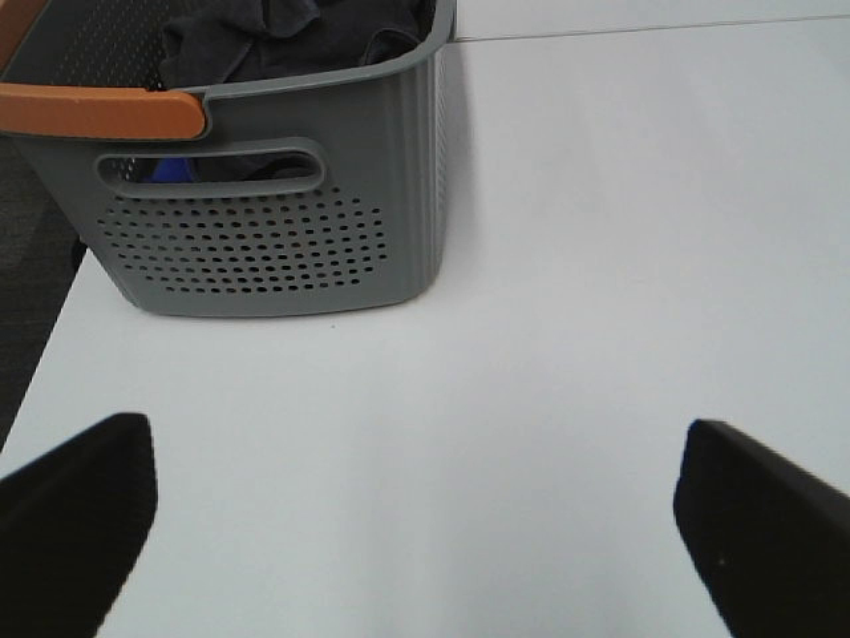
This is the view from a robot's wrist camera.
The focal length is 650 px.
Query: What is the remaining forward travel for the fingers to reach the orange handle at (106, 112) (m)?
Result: 0.226 m
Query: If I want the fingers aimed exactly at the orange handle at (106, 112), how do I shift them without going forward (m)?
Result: 0.147 m left; 0.040 m up
